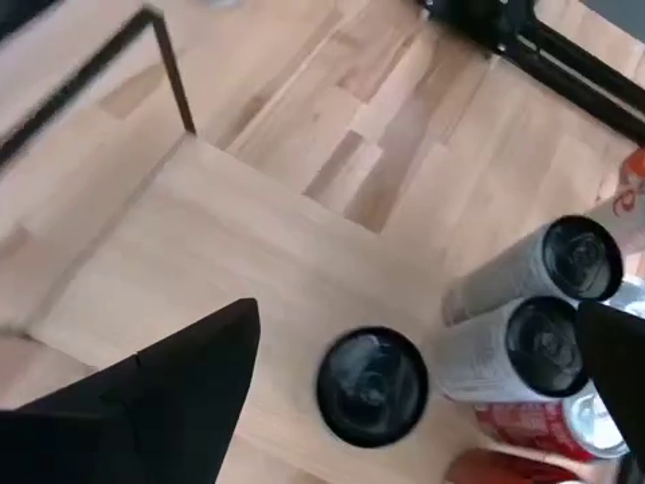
[request] fingertips to the black lid located at 371,382, forward component along the gripper's pointing direction only?
[reply] Around 7.7 in
[request] Hey, is the black-topped can located at 505,356 within 10 in of your fingertips right now?
[reply] Yes
[request] Sideways distance, fingertips to the black lid located at 371,382?
[reply] Left by 0.9 in
[request] Work out how far left or right the tall can located at 562,262 is from the claw.
[reply] Right by 3.6 in
[request] Gripper vs the black lid located at 371,382 in the camera picture: move up or move down to point straight at it?
[reply] Down
